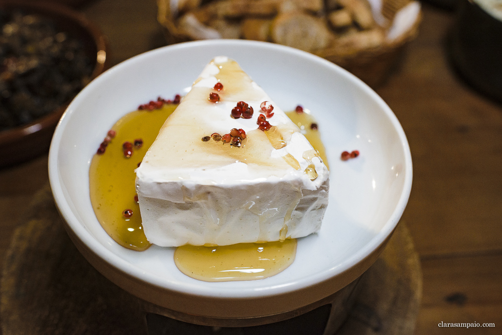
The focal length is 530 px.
1. For this image, determine the depth of the triangular brie wedge. Tell me briefly.
Approximately 266 millimetres.
2. Could you work out the distance between point x=91, y=103 and the triangular brie wedge near x=228, y=171? Tell me briefly.
Roughly 113 millimetres in a straight line.
3. In this image, is point x=91, y=103 over 200 millimetres away from the camera? Return a boolean.
True
